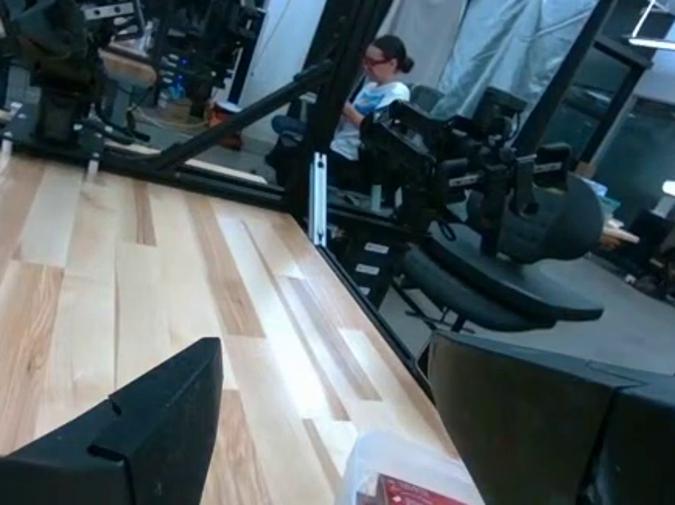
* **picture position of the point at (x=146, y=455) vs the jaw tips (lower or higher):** lower
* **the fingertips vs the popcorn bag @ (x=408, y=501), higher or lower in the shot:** higher
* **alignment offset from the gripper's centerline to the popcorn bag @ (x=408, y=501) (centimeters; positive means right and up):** (6.0, -15.3)
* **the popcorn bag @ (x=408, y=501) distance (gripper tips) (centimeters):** 20.1
